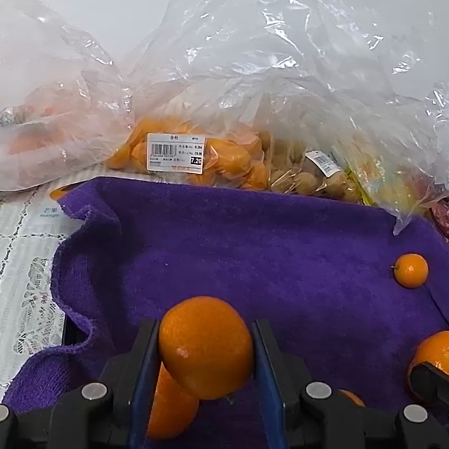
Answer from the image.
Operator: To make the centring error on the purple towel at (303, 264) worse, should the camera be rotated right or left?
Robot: left
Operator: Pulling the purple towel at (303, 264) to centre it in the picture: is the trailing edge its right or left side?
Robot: right
